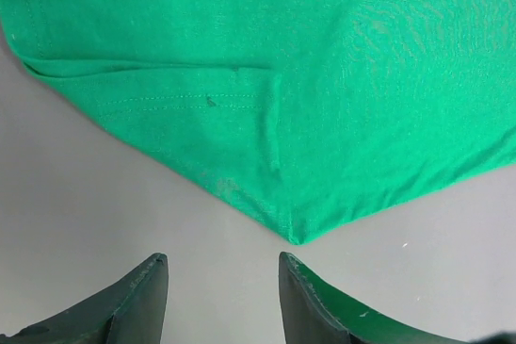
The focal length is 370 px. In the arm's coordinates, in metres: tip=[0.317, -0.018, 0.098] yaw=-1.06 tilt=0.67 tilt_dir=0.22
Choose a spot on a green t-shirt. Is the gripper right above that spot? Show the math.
Green t-shirt: at (309, 103)
Going straight down, the gripper lands at: (193, 216)
Error right in the image ≈ 0.072 m
Error up in the image ≈ 0.067 m
Image right, in the arm's axes = (cos(yaw), sin(yaw)) = (cos(-1.06), sin(-1.06)) = (0.489, -0.872)
Image up, in the arm's axes = (-sin(yaw), cos(yaw)) = (0.872, 0.489)
Move = error right × image right + error up × image up = 0.072 × (0.489, -0.872) + 0.067 × (0.872, 0.489) = (0.094, -0.030) m
New position = tip + move = (0.317, -0.018) + (0.094, -0.030) = (0.411, -0.048) m
Length of the move = √(0.094² + (-0.030)²) = 0.099 m
Lined up (within 0.02 m)? 0.099 ≥ 0.02, so no
